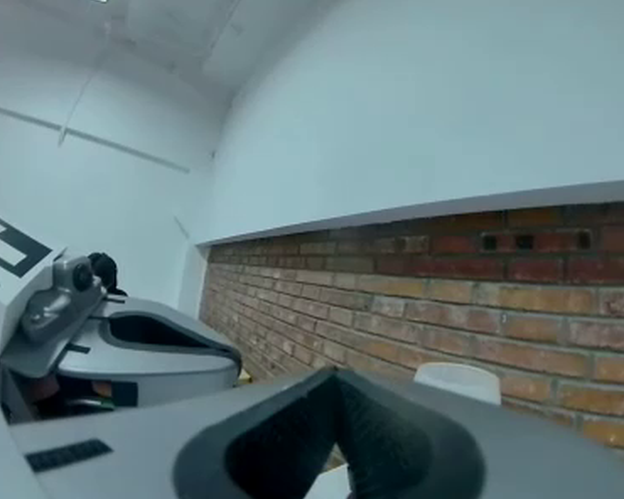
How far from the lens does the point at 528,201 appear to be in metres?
0.348

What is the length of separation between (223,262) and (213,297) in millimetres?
277

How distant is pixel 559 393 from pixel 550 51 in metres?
0.650

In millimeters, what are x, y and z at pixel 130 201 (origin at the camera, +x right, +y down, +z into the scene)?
(-1451, -373, 1839)

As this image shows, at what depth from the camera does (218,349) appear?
0.539 ft

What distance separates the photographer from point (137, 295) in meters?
1.825

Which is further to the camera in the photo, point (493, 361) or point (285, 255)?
point (285, 255)

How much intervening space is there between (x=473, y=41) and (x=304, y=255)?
874mm

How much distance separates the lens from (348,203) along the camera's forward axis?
2.132 ft

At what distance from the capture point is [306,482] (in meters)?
0.082

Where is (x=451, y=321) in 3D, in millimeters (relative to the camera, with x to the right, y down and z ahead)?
(305, 162, 501)

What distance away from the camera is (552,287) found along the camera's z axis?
1.141 feet

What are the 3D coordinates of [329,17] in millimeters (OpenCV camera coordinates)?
(56, -1255, 1095)

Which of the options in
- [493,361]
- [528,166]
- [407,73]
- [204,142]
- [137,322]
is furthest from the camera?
[204,142]

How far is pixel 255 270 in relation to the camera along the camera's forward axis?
132.9 centimetres

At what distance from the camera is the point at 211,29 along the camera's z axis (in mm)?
1697

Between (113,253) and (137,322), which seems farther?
(113,253)

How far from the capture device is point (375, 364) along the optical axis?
25.03 inches

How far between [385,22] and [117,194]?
6.924 feet

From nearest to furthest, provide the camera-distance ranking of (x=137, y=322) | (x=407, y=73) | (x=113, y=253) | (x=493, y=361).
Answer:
1. (x=137, y=322)
2. (x=493, y=361)
3. (x=407, y=73)
4. (x=113, y=253)

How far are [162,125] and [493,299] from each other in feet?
8.502

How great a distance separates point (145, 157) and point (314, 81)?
1671 mm

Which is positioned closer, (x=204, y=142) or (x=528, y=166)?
(x=528, y=166)
